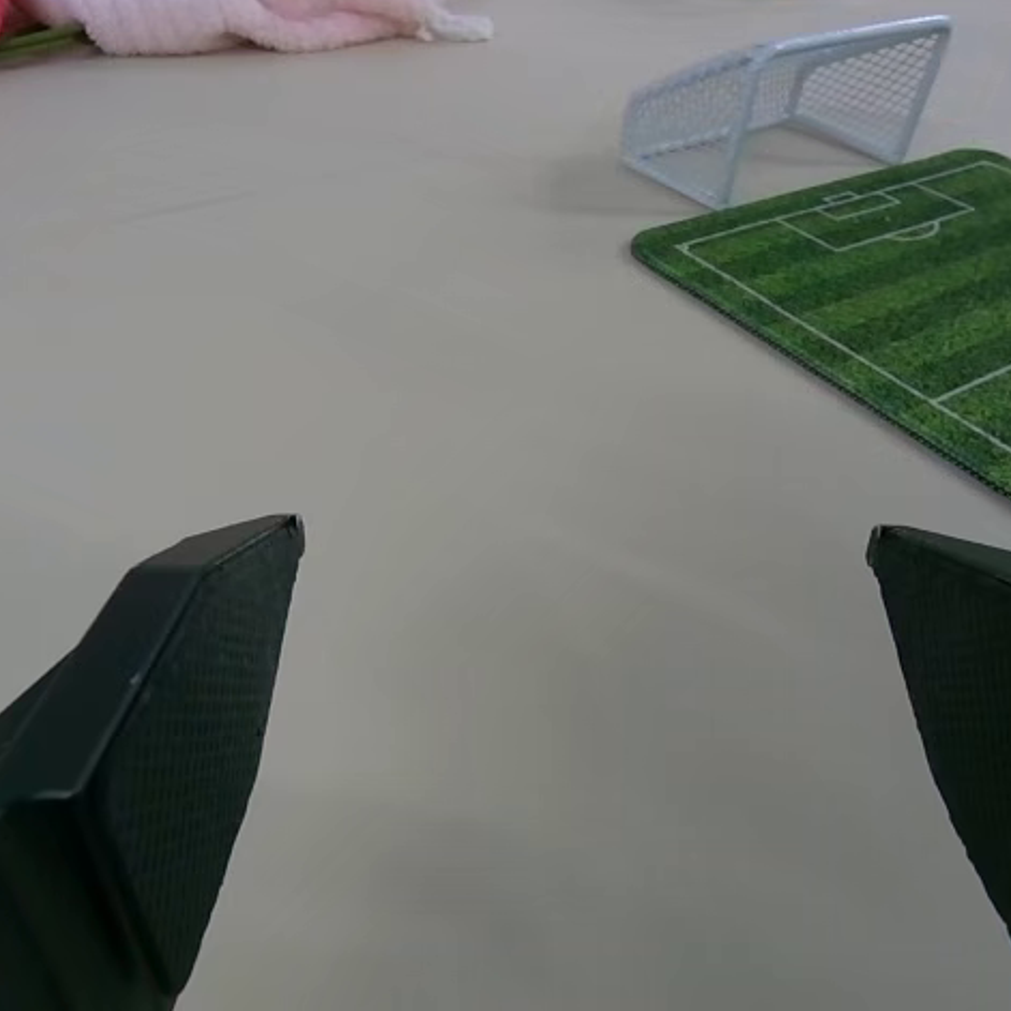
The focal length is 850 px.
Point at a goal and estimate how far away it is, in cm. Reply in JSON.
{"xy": [745, 99], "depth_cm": 28.3}
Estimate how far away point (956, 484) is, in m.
0.202
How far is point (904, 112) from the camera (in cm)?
38.3
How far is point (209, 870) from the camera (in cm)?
7.3
